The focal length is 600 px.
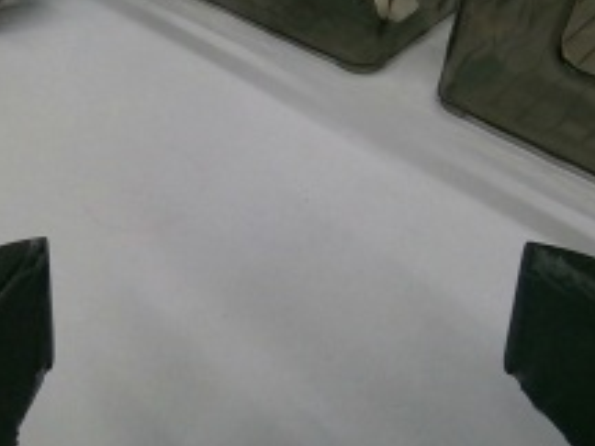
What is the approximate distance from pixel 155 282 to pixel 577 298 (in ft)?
0.361

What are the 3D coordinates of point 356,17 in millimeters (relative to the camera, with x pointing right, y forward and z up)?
(20, 216, 73)

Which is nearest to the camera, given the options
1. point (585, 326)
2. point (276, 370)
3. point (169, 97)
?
point (585, 326)

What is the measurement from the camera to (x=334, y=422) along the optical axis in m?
0.140

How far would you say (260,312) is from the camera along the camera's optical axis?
159 mm

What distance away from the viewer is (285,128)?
0.209m

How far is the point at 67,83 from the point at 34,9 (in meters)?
0.067

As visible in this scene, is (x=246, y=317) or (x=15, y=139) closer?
(x=246, y=317)

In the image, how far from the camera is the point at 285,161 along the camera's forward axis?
19.8cm

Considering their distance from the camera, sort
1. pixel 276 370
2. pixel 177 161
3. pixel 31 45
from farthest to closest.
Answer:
pixel 31 45
pixel 177 161
pixel 276 370

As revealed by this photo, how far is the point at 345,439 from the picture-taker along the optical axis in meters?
0.137

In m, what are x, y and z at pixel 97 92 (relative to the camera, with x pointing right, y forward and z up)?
(-0.076, 0.221, 0.050)

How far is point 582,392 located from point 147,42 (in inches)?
8.33

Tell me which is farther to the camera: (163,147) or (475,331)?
(163,147)

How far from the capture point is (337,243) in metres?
0.176

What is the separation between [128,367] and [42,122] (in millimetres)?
109

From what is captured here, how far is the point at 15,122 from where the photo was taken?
0.687 feet

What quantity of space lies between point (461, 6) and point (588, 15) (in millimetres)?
87

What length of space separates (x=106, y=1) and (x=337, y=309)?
192 mm

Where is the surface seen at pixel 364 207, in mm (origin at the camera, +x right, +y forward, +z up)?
(20, 185, 5)

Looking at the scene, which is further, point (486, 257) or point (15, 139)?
point (15, 139)

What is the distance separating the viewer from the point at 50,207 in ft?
0.595

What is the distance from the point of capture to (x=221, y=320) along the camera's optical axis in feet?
0.515
